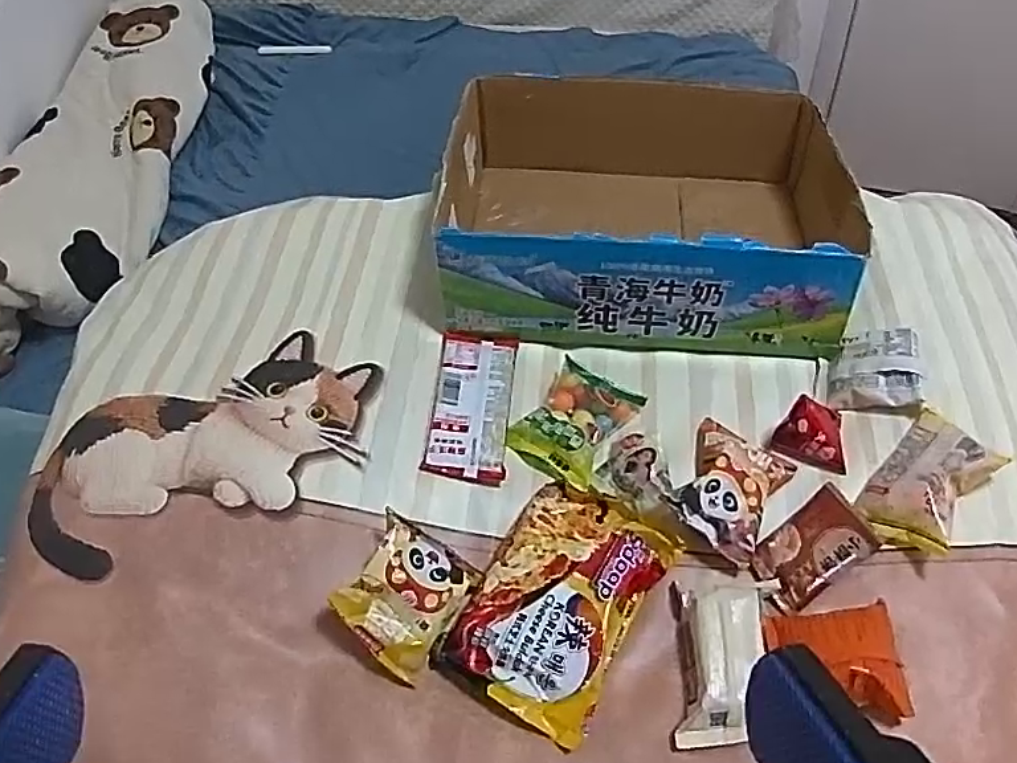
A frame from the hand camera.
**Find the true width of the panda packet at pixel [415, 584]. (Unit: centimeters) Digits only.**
6.7

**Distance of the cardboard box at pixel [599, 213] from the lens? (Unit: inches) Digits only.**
29.0

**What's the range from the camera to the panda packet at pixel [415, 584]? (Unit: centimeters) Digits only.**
51.6

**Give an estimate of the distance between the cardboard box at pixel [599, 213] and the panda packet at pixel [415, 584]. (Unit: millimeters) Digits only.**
408

